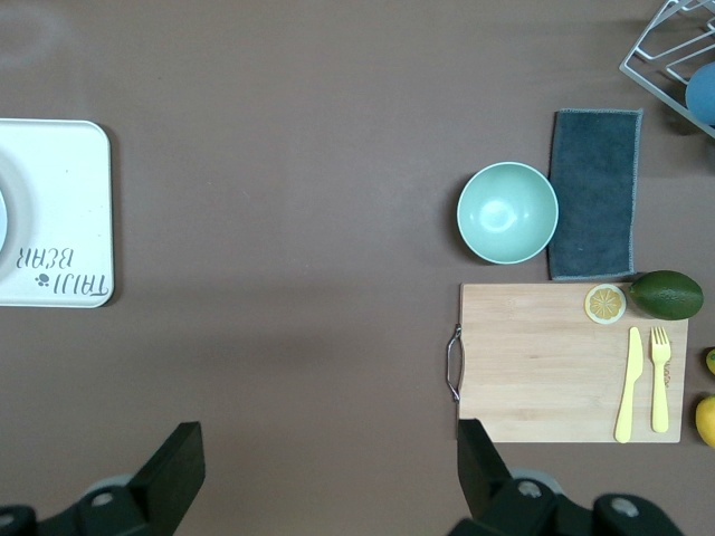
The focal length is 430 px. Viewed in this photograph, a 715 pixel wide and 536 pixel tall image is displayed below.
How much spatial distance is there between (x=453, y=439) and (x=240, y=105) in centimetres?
57.1

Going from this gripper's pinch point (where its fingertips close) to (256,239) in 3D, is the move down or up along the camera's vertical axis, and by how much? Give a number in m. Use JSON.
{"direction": "up", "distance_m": 0.103}

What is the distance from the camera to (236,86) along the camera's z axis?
23.47 inches

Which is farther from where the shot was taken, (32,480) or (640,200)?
(32,480)

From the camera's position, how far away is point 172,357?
0.632 m

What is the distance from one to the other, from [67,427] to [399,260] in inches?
21.85

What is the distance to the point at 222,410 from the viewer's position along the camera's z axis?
640 millimetres

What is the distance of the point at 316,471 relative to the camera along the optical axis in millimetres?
649

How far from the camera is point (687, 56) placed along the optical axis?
588 millimetres

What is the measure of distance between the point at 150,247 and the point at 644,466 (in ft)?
2.617

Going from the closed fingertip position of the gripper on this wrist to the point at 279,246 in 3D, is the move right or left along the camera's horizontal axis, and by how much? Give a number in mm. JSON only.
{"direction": "left", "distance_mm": 103}

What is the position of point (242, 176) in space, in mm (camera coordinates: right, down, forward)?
(-165, -131, 608)

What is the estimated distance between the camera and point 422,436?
64.2 centimetres

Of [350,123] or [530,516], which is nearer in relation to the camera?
[530,516]

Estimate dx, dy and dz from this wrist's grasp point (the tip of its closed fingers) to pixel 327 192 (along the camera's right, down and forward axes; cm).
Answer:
(-3.5, -16.9, 44.6)

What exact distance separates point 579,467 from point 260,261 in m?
0.562

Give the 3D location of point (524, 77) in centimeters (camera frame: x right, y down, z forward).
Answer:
(22.8, -26.6, 59.4)

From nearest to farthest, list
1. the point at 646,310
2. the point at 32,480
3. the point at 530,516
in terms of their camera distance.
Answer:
the point at 530,516, the point at 646,310, the point at 32,480

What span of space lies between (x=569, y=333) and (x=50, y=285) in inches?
29.59

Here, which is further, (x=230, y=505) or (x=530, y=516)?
(x=230, y=505)

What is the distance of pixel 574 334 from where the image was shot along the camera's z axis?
619 mm

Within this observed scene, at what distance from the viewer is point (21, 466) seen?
0.649 meters

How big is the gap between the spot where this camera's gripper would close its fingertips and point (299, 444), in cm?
52.8

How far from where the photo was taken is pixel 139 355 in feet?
2.073

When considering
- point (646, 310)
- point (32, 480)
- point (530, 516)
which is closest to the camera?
point (530, 516)

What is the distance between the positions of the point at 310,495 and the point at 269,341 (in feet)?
0.808

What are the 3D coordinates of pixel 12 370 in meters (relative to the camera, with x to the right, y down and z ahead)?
(-0.515, 0.149, 0.635)
